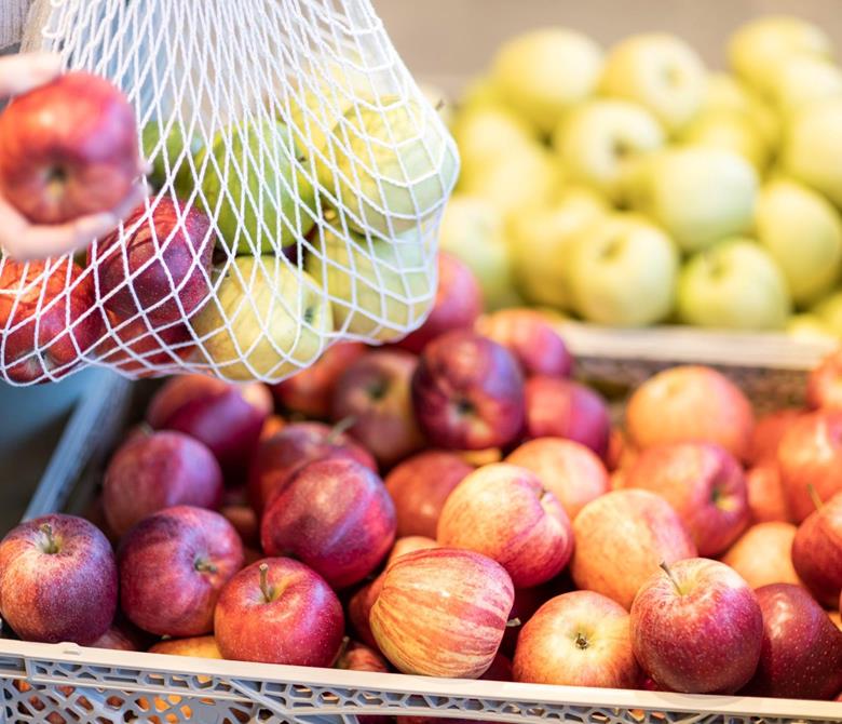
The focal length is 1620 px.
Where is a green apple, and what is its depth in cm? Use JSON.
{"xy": [263, 320], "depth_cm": 84.8}
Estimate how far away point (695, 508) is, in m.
0.981
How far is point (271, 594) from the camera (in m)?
0.858
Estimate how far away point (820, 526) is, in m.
0.910
